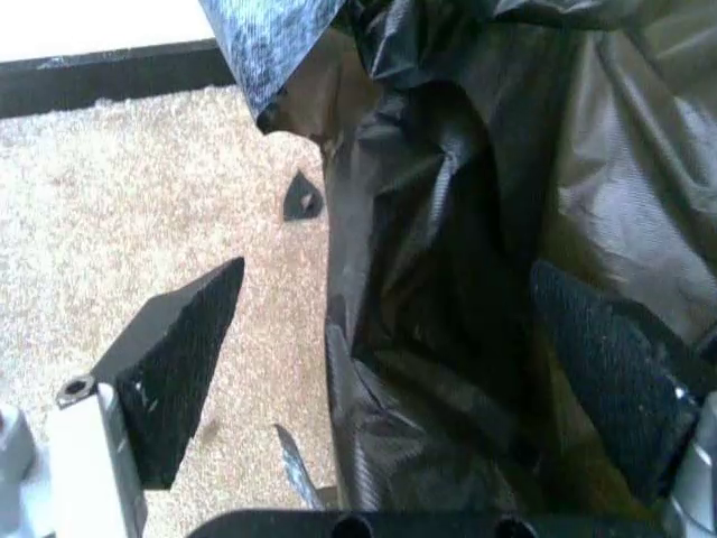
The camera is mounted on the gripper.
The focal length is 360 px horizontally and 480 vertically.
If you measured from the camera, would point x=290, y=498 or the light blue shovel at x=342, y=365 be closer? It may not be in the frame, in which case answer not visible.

not visible

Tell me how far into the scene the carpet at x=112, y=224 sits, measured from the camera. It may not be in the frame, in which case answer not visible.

The depth is 39.3 cm.

